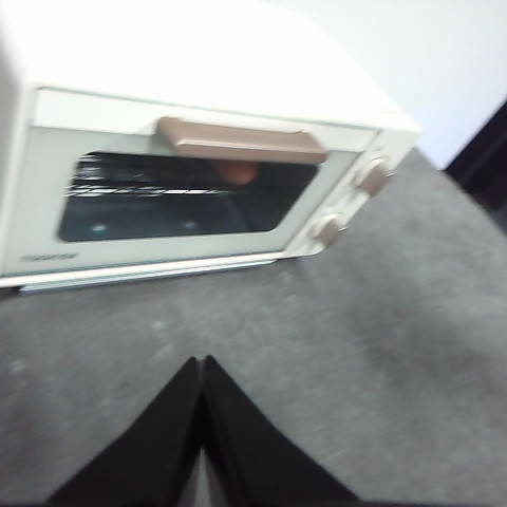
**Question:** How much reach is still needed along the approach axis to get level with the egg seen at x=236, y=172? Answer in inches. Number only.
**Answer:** 10.9

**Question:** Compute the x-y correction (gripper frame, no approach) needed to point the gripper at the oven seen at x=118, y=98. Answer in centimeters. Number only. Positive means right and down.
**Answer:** [-4.7, -5.8]

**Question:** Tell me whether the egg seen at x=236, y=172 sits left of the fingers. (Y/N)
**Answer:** N.

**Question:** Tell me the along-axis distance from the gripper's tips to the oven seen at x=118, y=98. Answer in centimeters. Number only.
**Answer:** 17.4

